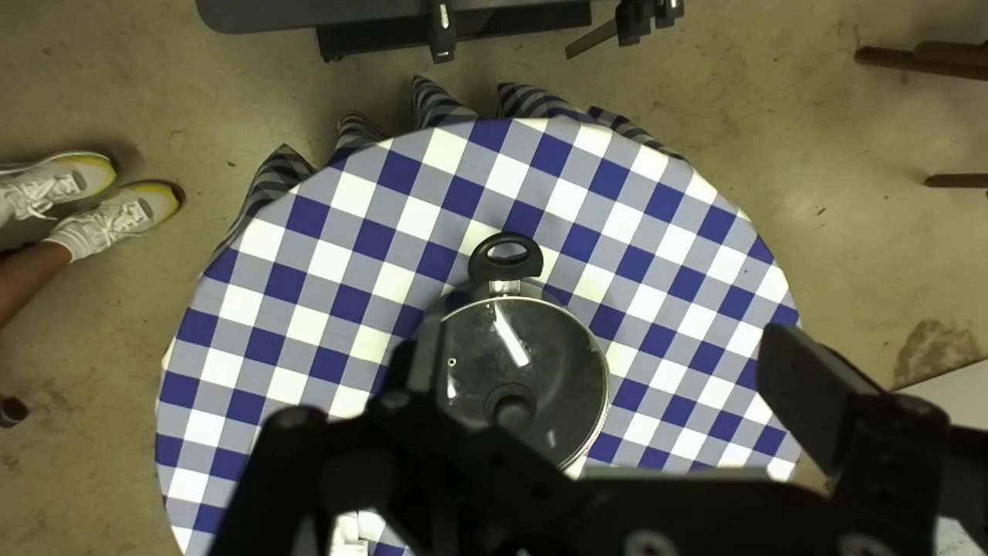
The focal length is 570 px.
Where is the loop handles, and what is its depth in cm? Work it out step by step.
Location: (505, 270)
Edge pixels: (468, 261), (542, 252)
Span in pixels = sqrt((542 - 468)**2 + (261 - 252)**2) = 75 px
Real span ~ 7.8 cm
Distance = focal length * real span / span in pixels = 570 * 7.8 / 75 = 59.3 cm
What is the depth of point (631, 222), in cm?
71.9
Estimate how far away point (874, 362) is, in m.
1.751
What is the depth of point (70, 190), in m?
1.180
